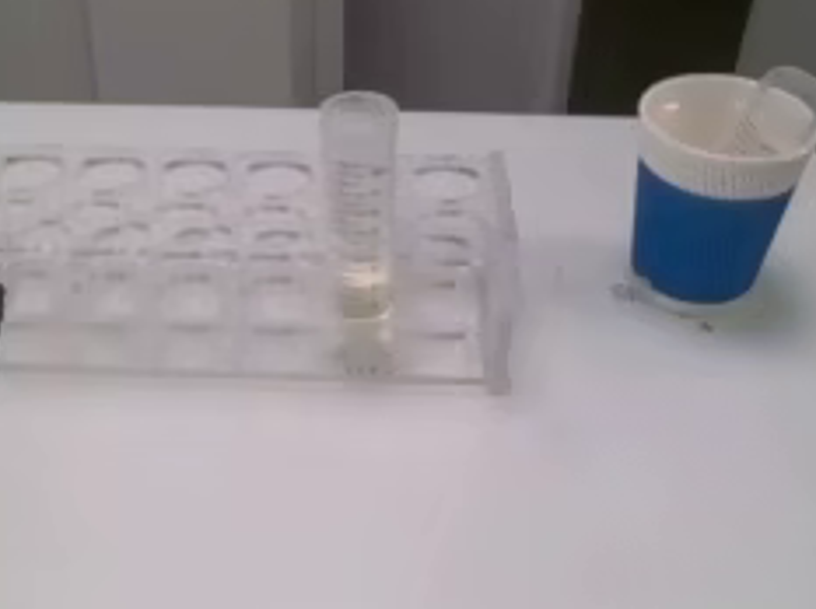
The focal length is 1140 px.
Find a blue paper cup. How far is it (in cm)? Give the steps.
Position in the image: (730, 127)
Edges: (723, 301), (735, 77)
Size in the image = √((735 - 723)² + (301 - 77)²) = 224 px
Real size ≈ 10.1 cm
Depth = focal length × real size / size in the image = 1140 × 10.1 / 224 = 51.4 cm
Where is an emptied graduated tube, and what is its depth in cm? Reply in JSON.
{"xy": [355, 113], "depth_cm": 42.7}
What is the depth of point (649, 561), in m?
0.419
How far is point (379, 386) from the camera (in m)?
0.489
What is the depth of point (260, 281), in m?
0.484
